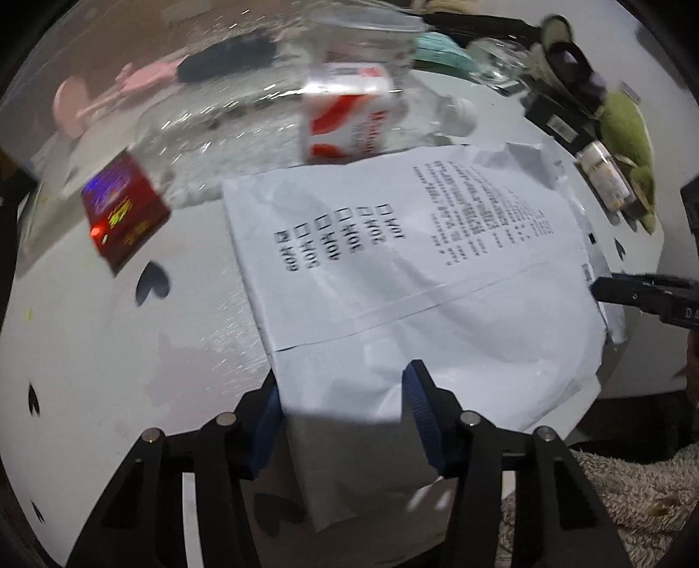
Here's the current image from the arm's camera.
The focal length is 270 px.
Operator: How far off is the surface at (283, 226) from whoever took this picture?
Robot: ~143 mm
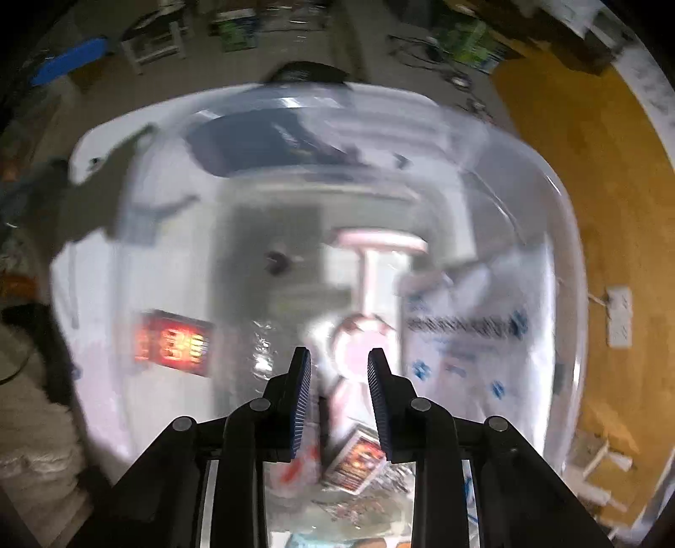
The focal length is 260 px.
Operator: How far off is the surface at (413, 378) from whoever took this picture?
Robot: ~276 mm
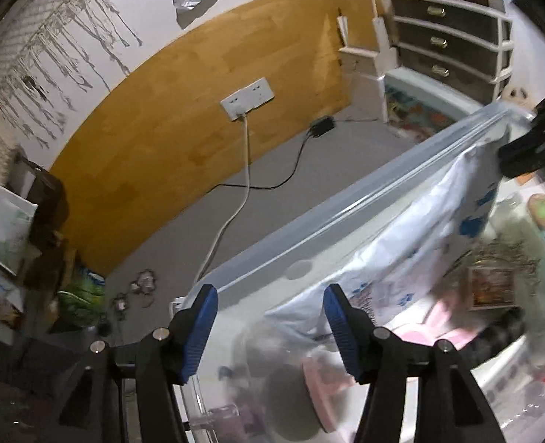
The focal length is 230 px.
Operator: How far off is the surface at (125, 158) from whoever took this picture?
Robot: ~627 mm
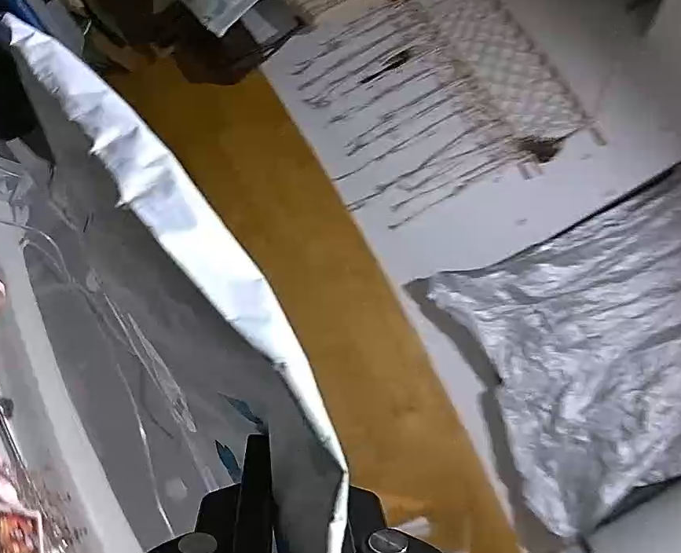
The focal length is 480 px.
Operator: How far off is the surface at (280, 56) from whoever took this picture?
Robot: ~1130 mm
